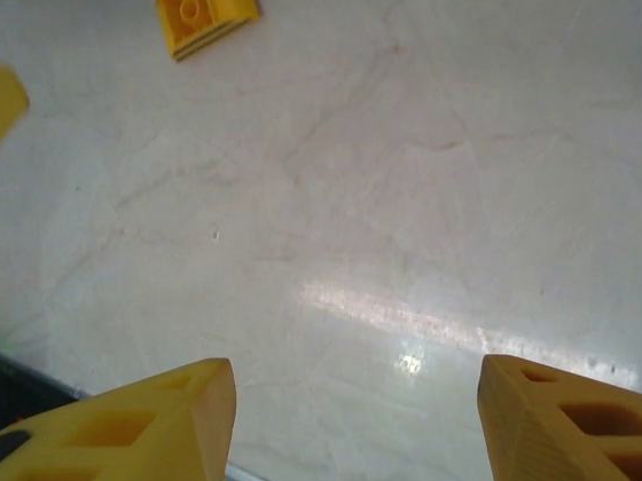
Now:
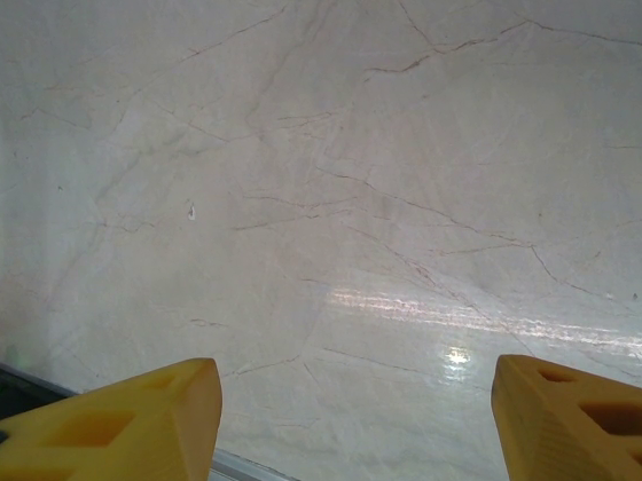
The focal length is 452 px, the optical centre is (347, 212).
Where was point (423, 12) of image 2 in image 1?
[464, 102]
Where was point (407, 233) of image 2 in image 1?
[423, 288]
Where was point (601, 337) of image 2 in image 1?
hidden
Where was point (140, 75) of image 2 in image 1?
[180, 101]
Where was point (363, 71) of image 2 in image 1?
[402, 142]
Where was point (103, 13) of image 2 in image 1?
[149, 36]
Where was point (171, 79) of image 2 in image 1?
[212, 111]
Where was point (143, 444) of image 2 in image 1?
on the gripper
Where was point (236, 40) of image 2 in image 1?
[283, 90]
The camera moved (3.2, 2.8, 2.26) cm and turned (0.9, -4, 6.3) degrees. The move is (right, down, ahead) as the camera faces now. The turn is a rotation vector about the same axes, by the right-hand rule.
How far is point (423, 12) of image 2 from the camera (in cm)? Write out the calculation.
In image 1: (464, 102)
Lens distortion: small
With the camera's turn undone = (464, 102) rotated by (-0.9, 4, -6.3) degrees = (485, 93)
Disparity in y = 93 - 12 = 81 px
Pixels from centre = 93 - 212 = -119 px
Depth = (focal length * move down - pixels from centre * move ahead) / disparity = (452 * 2.8 - (-119) * 2.26) / 81 = (1265.6 - (-268.94)) / 81 = 1534.54 / 81 = 18.9 cm
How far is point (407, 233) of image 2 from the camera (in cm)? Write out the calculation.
In image 1: (423, 288)
Lens distortion: small
With the camera's turn undone = (423, 288) rotated by (-0.9, 4, -6.3) degrees = (465, 286)
Disparity in x = 465 - 407 = 58 px
Pixels from centre = 465 - 347 = 118 px
Depth = (focal length * move right - pixels from centre * move ahead) / disparity = (452 * 3.2 - 118 * 2.26) / 58 = (1446.4 - 266.68) / 58 = 1179.72 / 58 = 20.3 cm
